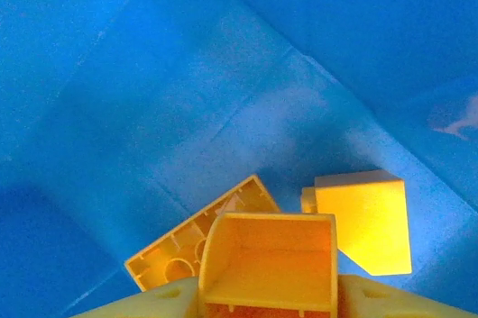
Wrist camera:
> Moving the blue bin located at (107, 81) away from the photo's centre by pushing: which side is the pusher on, right or left?
right
> If the yellow brick located at (269, 258) and the yellow block located at (364, 221) swapped places, on which side of the yellow block located at (364, 221) would the yellow brick located at (269, 258) then be in the image, right or left?
right
> To make the yellow block located at (364, 221) bump the yellow brick located at (269, 258) by a sideways shove, should the shove go rightward or leftward, as the camera sees it?
leftward
